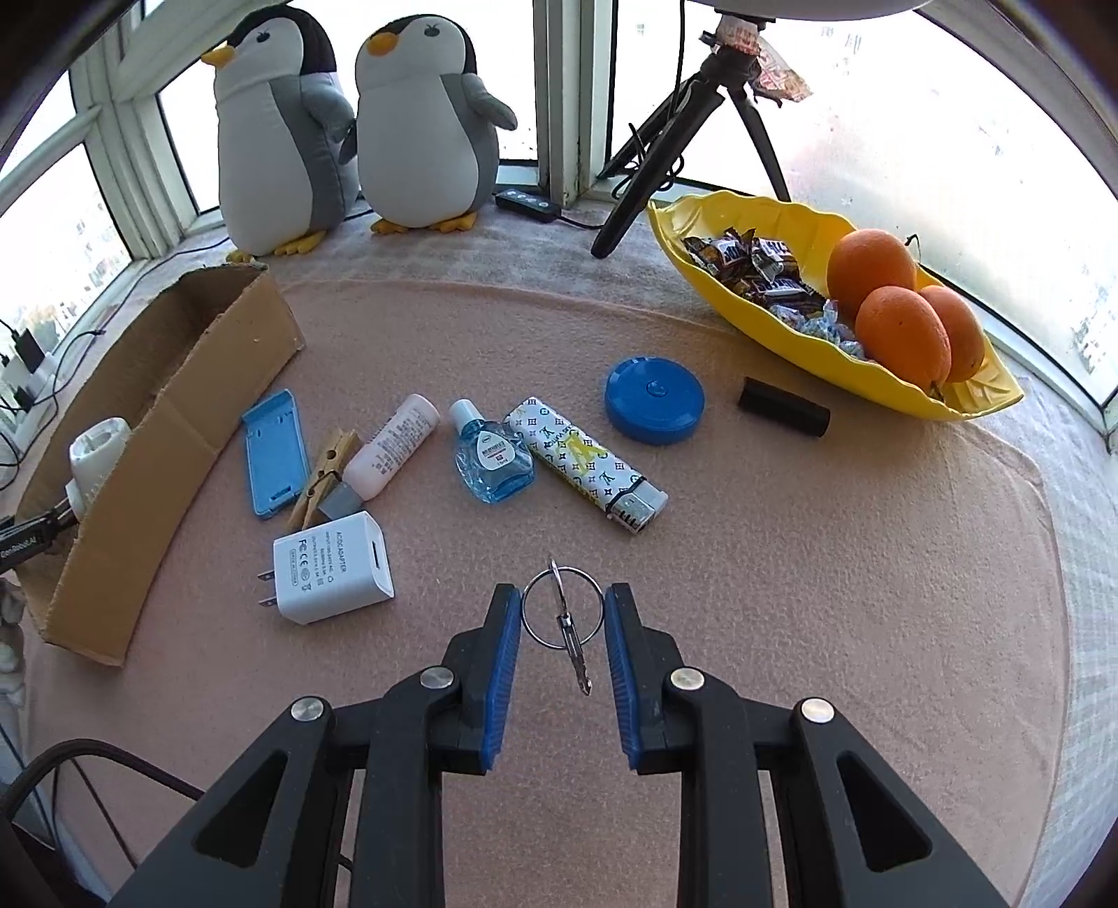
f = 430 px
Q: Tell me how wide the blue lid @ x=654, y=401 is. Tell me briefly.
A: Looks like 4.8 cm.
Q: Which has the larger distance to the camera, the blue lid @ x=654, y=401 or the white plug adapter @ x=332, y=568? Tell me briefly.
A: Farther: the blue lid
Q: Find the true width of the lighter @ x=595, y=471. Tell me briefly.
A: Approximately 2.2 cm.
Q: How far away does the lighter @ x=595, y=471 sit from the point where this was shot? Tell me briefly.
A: Estimated at 18.4 cm.
